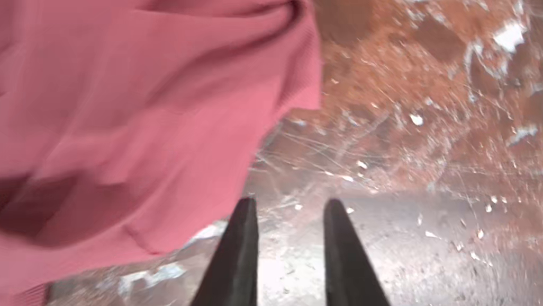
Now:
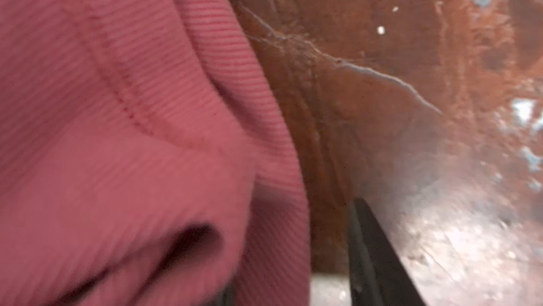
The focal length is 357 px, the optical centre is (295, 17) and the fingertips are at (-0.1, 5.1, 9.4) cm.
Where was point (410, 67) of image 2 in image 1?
out of view
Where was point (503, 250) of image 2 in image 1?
[403, 55]
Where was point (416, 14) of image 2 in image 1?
out of view
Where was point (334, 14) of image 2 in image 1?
out of view
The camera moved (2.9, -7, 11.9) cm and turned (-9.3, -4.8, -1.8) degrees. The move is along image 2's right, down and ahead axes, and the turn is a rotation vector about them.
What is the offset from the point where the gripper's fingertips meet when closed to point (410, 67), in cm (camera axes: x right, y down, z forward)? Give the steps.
Same point in image 1: out of view, so can't triangulate
Depth ≈ 9.6 cm
Right of the camera = (x - centre x) · depth / focal length = (410 - 295) · 9.6 / 357 = 3.1 cm
Down from the camera = (y - centre y) · depth / focal length = (67 - 17) · 9.6 / 357 = 1.3 cm
From the fingertips = (right, down, depth) - fingertips = (3.1, 1.3, 9.6) - (-0.1, 5.1, 9.4) = (3.2, -3.8, 0.2) cm
Is that point where the fingertips would close? no
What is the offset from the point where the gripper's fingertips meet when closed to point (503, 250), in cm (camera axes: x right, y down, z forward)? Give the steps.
Same point in image 1: (403, 55)
Lens distortion: small
Corrected for the turn = (403, 55) rotated by (9.3, 4.8, 1.8) degrees = (436, 1)
Parallax in y = 1 - 250 = -249 px
Pixels from centre = 1 - 17 = -16 px
Depth = (focal length · move down - pixels from centre · move ahead) / parallax = (357 · (-7) - (-16) · 11.9) / (-249) = (-2499 - (-190.4)) / (-249) = -2308.6 / (-249) = 9.3 cm
Right of the camera ≈ 5.4 cm
Down from the camera ≈ 5.6 cm
From the fingertips = (right, down, depth) - fingertips = (5.4, 5.6, 9.3) - (-0.1, 5.1, 9.4) = (5.5, 0.5, -0.1) cm
Is that point where the fingertips would close? no
